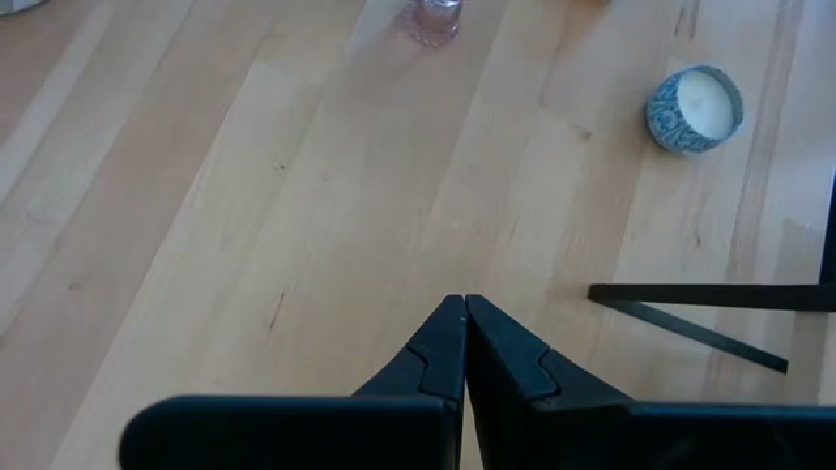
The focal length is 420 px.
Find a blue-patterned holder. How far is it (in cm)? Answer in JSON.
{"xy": [674, 135], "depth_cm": 30.5}
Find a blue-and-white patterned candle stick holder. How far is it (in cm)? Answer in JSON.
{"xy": [695, 105], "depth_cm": 30.1}
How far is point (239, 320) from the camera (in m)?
0.24
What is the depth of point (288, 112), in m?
0.27
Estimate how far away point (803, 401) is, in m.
0.15
